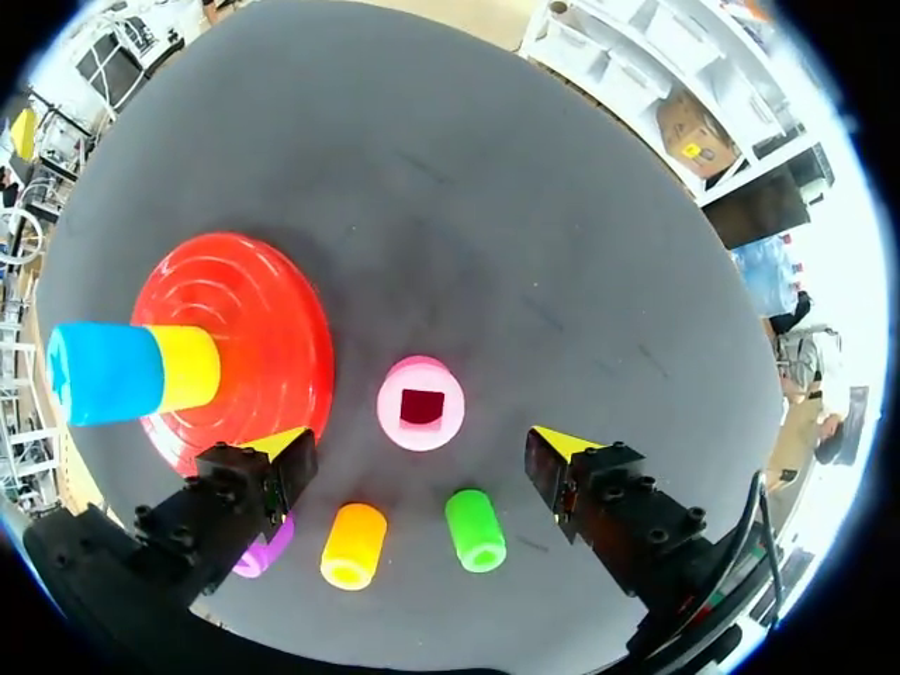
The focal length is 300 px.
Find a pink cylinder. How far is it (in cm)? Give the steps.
Position in the image: (419, 411)
Edge pixels: (377, 403), (463, 403)
Span in pixels = 463 - 377 = 86 px
True span ≈ 3.4 cm
Depth = focal length × true span / span in pixels = 300 × 3.4 / 86 = 11.9 cm
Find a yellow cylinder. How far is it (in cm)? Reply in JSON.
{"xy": [352, 554], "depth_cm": 11.4}
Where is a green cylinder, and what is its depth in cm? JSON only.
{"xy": [473, 523], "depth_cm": 13.2}
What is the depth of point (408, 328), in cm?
17.1
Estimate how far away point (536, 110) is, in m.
0.186
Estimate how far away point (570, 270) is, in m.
0.178
